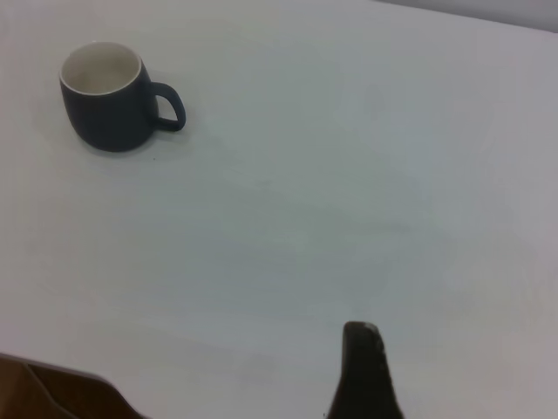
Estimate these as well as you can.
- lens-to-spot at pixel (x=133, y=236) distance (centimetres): 53.5
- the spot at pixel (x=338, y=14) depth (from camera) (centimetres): 72.1
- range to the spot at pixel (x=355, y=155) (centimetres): 59.4
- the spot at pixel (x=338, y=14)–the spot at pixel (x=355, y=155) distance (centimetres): 24.0
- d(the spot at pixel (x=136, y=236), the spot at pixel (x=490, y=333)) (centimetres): 35.0
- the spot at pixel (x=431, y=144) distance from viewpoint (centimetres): 60.4
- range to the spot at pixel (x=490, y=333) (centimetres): 48.7
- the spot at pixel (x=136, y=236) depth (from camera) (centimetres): 53.5
